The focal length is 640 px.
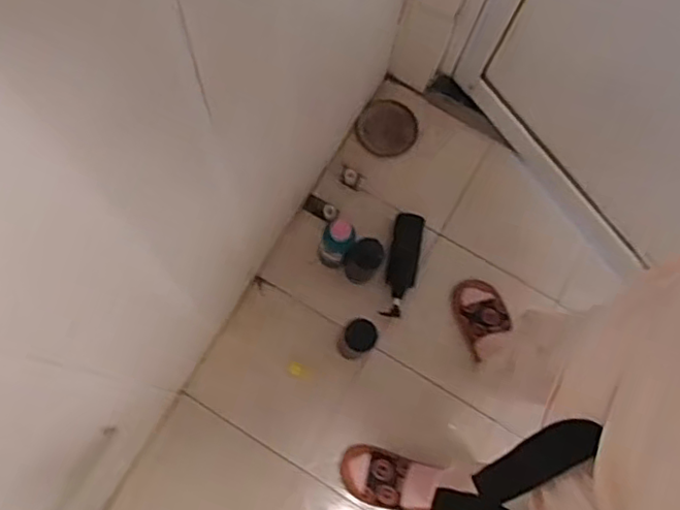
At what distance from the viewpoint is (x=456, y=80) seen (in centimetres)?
142.6

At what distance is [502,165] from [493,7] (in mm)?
354

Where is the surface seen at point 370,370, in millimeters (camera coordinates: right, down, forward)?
(64, 241, 1338)

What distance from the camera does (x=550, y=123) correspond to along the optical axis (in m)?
1.299

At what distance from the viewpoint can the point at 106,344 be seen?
123.3cm

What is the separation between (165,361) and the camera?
1.279m

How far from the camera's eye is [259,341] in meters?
1.330

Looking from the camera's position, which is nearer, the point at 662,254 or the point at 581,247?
the point at 662,254

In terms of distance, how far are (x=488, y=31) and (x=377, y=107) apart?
311mm

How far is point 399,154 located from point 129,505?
0.931m

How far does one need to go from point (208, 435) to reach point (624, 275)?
0.916 meters

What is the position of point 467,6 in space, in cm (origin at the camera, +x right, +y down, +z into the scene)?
(24.4, -47.5, 123.7)

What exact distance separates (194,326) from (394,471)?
49.0 cm

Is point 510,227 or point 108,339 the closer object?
point 108,339

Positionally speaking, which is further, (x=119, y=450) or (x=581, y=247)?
(x=581, y=247)

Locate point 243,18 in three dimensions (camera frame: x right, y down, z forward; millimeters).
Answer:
(-192, -469, 1251)

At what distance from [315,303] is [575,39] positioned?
27.95 inches

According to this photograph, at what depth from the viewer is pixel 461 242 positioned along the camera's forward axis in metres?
1.415

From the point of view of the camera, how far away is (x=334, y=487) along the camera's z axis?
1273 mm

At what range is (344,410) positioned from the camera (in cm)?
131.7

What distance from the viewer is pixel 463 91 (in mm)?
1437
